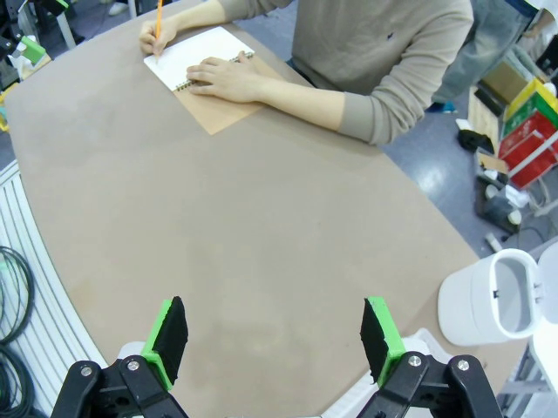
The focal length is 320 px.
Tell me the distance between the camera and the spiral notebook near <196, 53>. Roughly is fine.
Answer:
628 mm
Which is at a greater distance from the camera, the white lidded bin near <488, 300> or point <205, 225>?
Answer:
Point <205, 225>
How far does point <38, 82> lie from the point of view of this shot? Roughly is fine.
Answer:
560 mm
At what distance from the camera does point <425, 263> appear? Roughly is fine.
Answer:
505 mm
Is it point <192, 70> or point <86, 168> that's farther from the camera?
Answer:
Point <192, 70>
